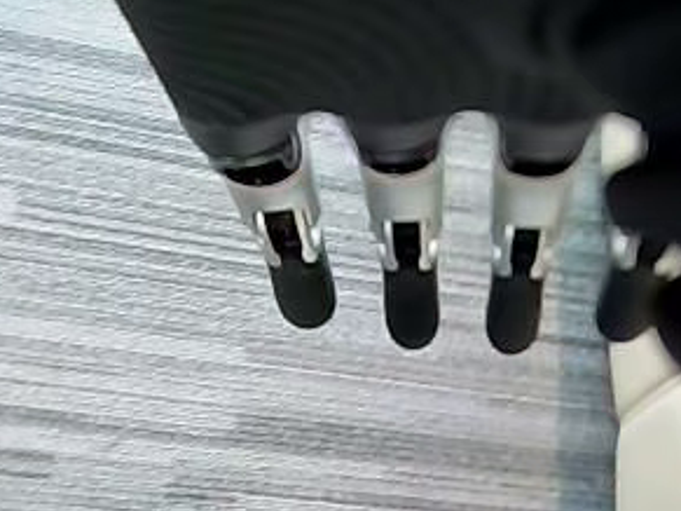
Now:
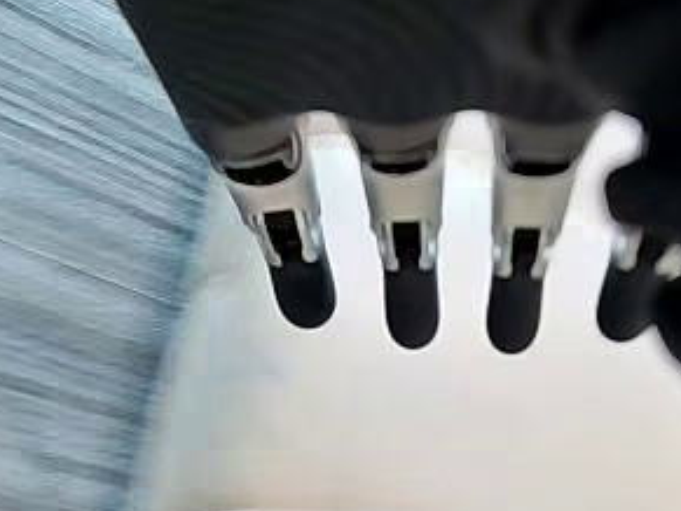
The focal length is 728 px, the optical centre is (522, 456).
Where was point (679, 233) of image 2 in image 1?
on the gripper
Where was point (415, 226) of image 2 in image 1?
on the gripper
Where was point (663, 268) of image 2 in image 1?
on the gripper
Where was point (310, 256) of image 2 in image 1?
on the gripper
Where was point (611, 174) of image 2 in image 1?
on the gripper
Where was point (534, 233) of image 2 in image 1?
on the gripper
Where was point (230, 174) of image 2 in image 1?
on the gripper
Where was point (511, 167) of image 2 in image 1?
on the gripper
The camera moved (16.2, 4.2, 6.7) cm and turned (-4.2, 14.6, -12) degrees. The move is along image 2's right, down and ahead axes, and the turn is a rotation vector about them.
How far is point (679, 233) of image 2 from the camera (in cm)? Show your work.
In image 1: it moves with the camera, so can't triangulate
Depth by eye: about 6.6 cm
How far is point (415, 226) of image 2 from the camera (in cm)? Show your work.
In image 1: it moves with the camera, so can't triangulate
Depth by eye: about 17.0 cm
